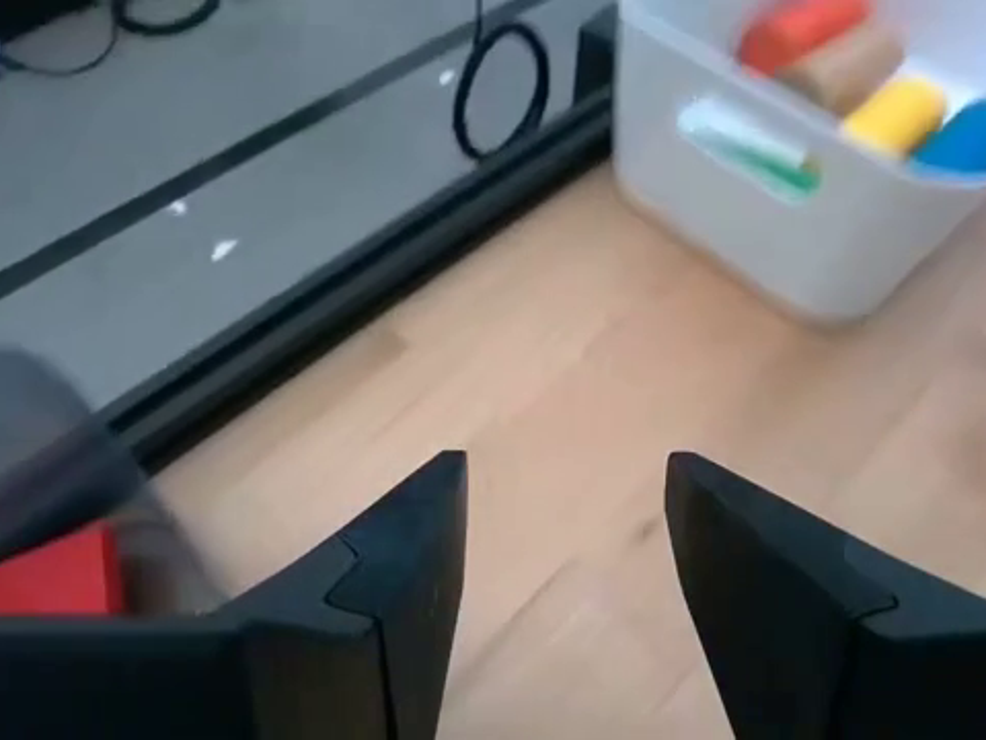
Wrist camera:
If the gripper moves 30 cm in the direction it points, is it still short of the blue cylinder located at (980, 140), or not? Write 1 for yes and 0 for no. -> 0
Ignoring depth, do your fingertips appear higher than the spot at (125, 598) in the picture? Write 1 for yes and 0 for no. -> 1
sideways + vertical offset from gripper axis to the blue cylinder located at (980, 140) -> Right 17.6 cm; up 5.4 cm
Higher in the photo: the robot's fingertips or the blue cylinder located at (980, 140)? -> The blue cylinder located at (980, 140)
